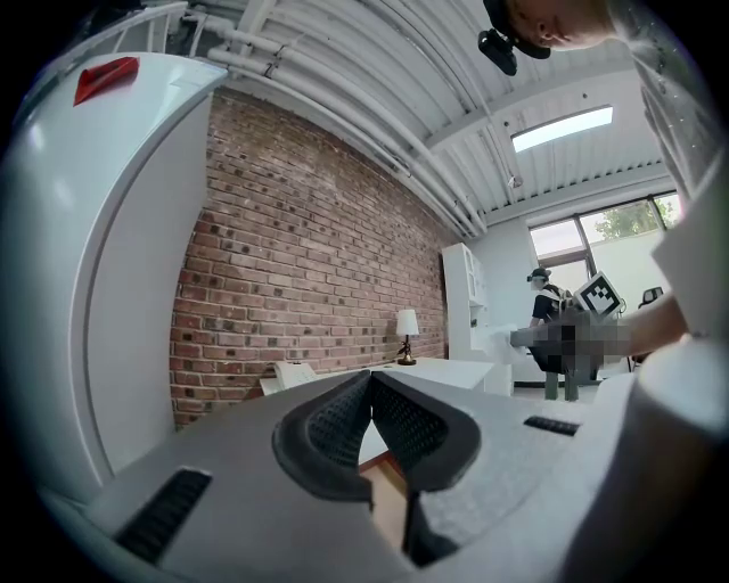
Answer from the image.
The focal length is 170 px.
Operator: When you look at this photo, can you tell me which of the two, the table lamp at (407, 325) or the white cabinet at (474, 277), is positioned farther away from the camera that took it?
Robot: the white cabinet
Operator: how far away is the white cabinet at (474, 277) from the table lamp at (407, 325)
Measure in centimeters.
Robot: 130.7 centimetres
